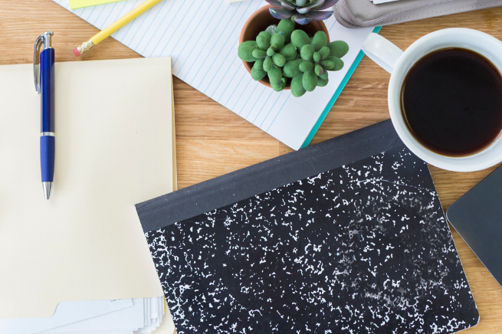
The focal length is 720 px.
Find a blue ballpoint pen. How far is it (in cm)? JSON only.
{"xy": [47, 106], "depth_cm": 60.3}
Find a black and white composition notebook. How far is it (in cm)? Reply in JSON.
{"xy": [306, 266], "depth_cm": 60.5}
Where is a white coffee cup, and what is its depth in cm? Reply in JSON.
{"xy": [483, 50], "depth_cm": 55.6}
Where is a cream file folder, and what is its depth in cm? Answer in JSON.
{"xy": [10, 185], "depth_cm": 61.3}
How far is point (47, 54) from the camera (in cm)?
60.5
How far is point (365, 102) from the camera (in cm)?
62.2
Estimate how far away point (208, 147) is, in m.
0.624
